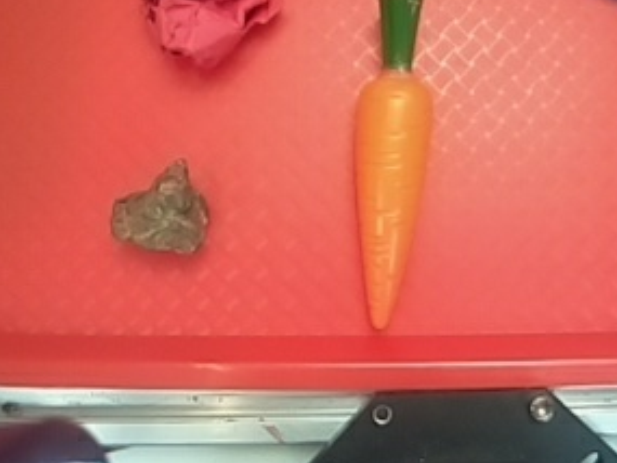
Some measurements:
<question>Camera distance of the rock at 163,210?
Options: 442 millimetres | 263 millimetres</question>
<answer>263 millimetres</answer>
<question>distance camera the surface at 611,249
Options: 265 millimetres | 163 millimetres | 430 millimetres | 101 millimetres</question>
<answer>265 millimetres</answer>
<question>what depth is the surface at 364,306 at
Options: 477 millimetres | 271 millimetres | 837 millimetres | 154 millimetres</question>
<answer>271 millimetres</answer>
